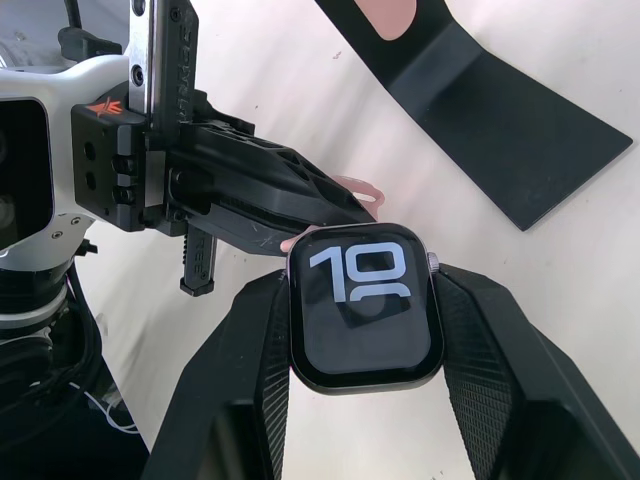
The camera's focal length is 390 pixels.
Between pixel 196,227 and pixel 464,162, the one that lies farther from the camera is pixel 464,162.
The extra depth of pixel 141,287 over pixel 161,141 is 23 centimetres.
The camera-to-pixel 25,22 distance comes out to 17 centimetres.
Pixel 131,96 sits 13 centimetres from the camera.
